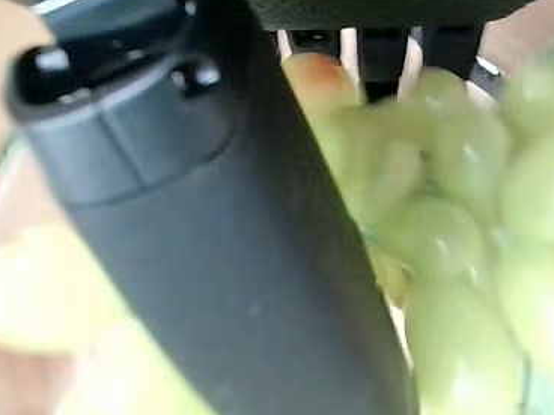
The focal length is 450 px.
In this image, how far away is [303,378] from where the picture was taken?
0.241ft

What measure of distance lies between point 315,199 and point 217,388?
0.108 feet

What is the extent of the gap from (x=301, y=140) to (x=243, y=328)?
2.8 cm

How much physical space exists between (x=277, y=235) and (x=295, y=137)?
0.044 feet

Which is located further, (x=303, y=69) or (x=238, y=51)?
(x=303, y=69)

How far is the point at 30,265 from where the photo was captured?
85 mm

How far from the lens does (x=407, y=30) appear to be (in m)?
0.11

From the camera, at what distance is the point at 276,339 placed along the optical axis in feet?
0.23

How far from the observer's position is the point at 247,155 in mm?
55

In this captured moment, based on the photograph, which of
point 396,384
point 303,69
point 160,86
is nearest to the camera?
point 160,86

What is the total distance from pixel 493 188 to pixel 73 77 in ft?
0.26

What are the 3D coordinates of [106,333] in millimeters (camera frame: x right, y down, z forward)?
(-30, 22, 87)

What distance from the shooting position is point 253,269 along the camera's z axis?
62 millimetres

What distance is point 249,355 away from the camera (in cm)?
7.0

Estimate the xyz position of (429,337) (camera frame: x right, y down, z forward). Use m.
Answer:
(0.030, 0.026, 0.089)

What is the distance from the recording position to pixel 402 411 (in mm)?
86

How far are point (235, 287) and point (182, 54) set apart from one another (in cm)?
3.1

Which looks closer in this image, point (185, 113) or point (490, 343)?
point (185, 113)

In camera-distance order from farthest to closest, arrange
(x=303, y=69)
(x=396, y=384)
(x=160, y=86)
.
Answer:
(x=303, y=69), (x=396, y=384), (x=160, y=86)

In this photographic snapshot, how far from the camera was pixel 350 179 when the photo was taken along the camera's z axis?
0.10 metres

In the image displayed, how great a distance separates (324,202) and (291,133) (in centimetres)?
1.2

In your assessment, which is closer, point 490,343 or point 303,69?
point 490,343

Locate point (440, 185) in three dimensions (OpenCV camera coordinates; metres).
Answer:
(0.035, -0.005, 0.093)
